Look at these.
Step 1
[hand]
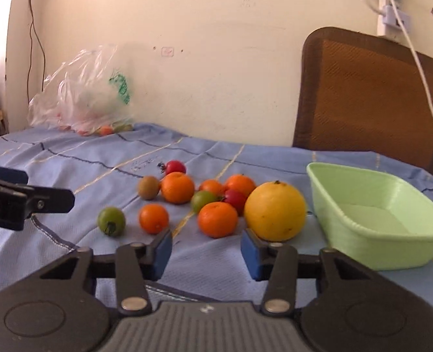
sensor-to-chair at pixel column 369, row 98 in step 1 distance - 41.5 cm
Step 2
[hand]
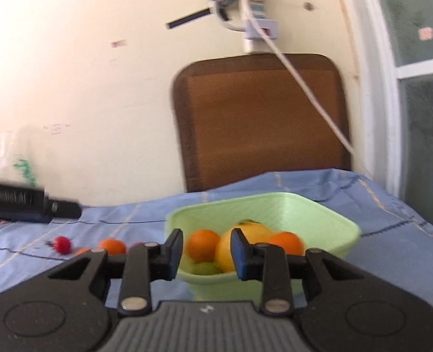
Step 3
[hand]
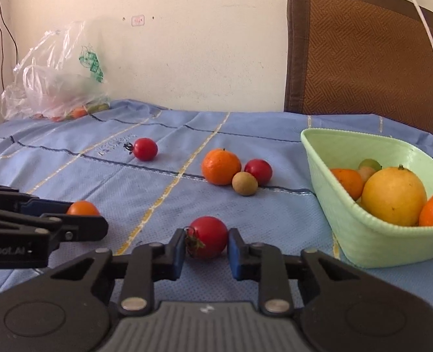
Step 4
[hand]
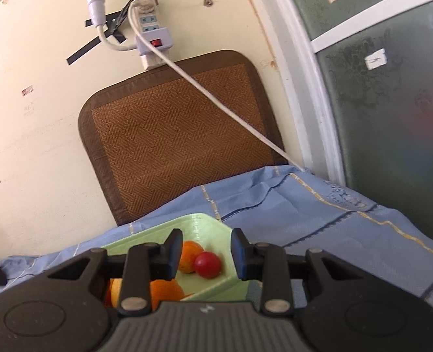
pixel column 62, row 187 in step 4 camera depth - 45.6 cm
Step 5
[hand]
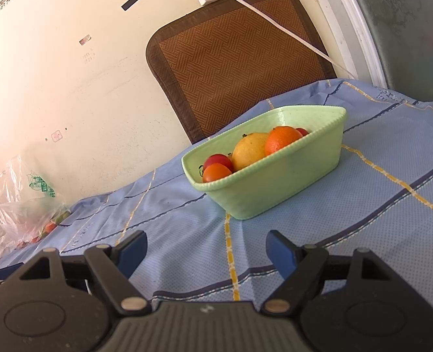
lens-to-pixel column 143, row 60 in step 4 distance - 42.4 cm
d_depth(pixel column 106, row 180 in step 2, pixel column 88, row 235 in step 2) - 16.6 cm
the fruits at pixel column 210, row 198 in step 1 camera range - 25.9 cm
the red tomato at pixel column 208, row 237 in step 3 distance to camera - 13.2 cm
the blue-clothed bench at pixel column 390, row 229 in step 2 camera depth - 27.2 cm
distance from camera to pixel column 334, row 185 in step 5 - 20.7 cm
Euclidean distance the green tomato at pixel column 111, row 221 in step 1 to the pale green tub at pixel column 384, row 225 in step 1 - 32.5 cm
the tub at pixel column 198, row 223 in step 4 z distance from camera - 29.4 cm
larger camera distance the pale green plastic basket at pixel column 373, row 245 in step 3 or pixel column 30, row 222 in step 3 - The pale green plastic basket at pixel column 373, row 245 in step 3
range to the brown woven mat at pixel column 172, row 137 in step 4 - 46.3 cm
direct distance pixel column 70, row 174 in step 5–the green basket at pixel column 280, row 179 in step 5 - 58.8 cm
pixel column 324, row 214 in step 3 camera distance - 20.2 cm
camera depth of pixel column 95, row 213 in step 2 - 49.9 cm
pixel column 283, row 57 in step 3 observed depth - 40.9 cm
